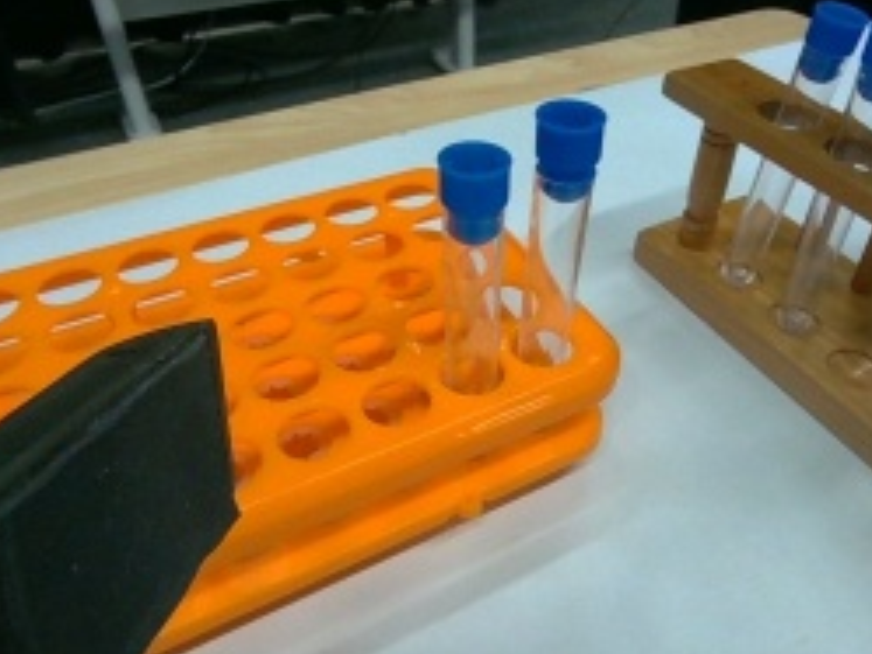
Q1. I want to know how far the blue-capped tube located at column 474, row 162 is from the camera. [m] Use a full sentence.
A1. From the lens, the blue-capped tube located at column 474, row 162 is about 0.170 meters away.

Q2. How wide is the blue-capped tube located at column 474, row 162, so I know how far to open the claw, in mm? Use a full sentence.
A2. The width of the blue-capped tube located at column 474, row 162 is 14 millimeters.

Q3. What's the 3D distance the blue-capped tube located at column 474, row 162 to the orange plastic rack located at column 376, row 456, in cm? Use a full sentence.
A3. The direct distance between the blue-capped tube located at column 474, row 162 and the orange plastic rack located at column 376, row 456 works out to 7.5 centimeters.

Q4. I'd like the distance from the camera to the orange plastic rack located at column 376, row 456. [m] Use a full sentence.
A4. The camera sees the orange plastic rack located at column 376, row 456 at a depth of 0.186 meters.

